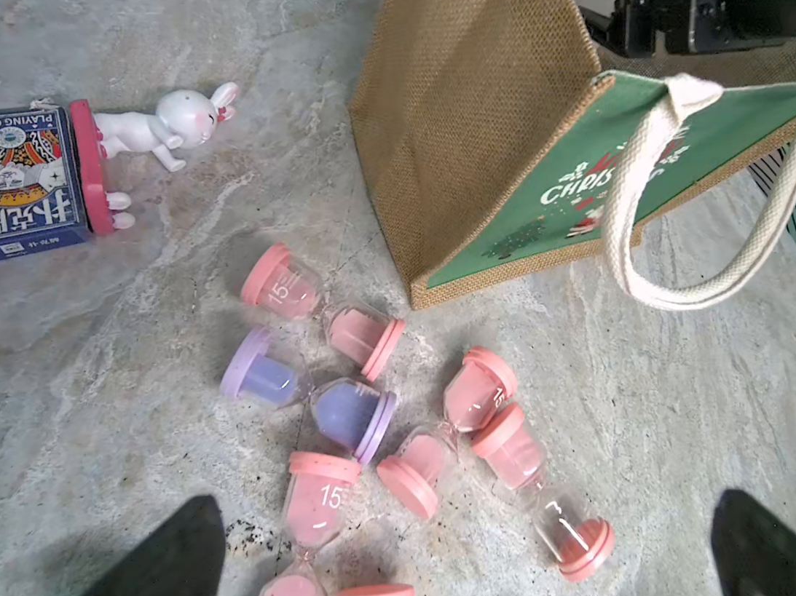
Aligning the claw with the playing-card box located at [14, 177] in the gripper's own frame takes 0.277 m to the left and 0.020 m down.
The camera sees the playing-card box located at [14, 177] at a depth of 0.300 m.
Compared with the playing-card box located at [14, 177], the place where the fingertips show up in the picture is lower.
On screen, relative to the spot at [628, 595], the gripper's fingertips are higher.
